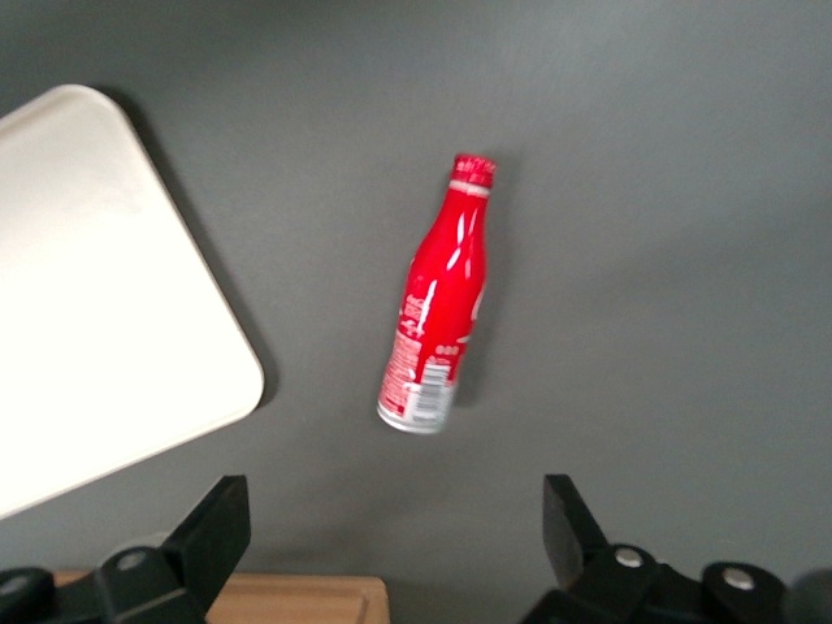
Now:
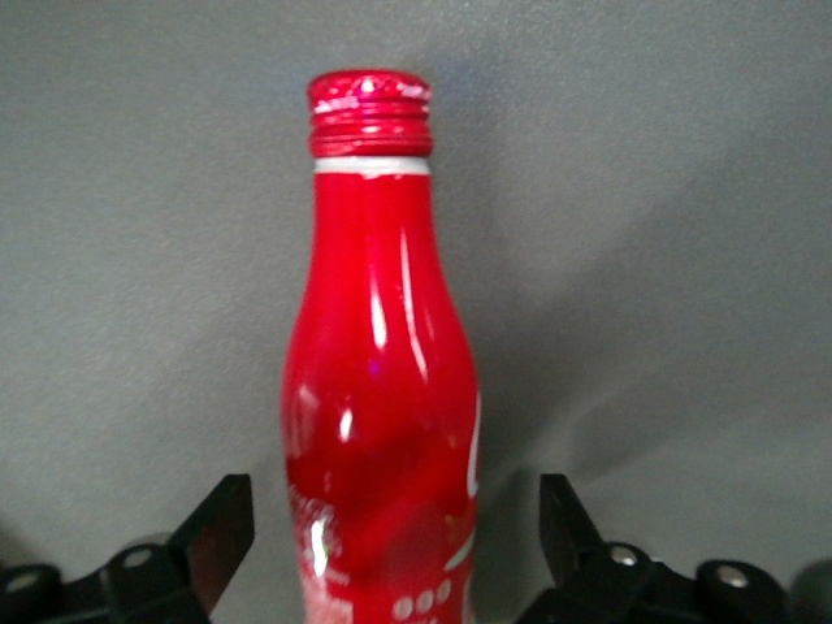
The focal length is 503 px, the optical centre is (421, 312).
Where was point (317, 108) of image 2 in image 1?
[456, 163]
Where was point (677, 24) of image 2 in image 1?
[594, 160]
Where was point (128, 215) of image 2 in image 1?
[359, 180]
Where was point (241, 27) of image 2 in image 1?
[428, 120]
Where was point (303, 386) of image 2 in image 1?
[425, 260]
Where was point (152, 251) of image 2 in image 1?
[364, 198]
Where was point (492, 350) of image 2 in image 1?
[494, 272]
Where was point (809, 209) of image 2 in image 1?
[632, 243]
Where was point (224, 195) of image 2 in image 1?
[402, 182]
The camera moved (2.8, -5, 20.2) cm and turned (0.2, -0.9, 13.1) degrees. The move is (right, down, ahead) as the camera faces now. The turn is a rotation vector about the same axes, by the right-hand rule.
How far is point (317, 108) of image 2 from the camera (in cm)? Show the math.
In image 1: (456, 163)
Lens distortion: small
Without the rotation = (456, 163) rotated by (-0.2, 0.9, -13.1) degrees = (429, 160)
Parallax in x = 429 - 317 = 112 px
Pixels from centre = 429 - 421 = 8 px
Depth = (focal length * move right - pixels from centre * move ahead) / parallax = (503 * 2.8 - 8 * 20.2) / 112 = (1408.4 - 161.6) / 112 = 1246.8 / 112 = 11.1 cm
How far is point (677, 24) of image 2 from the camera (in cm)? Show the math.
In image 1: (594, 160)
Lens distortion: small
Without the rotation = (594, 160) rotated by (-0.2, 0.9, -13.1) degrees = (564, 125)
Parallax in x = 564 - 677 = -113 px
Pixels from centre = 564 - 421 = 143 px
Depth = (focal length * move right - pixels from centre * move ahead) / parallax = (503 * 2.8 - 143 * 20.2) / (-113) = (1408.4 - 2888.6) / (-113) = -1480.2 / (-113) = 13.1 cm
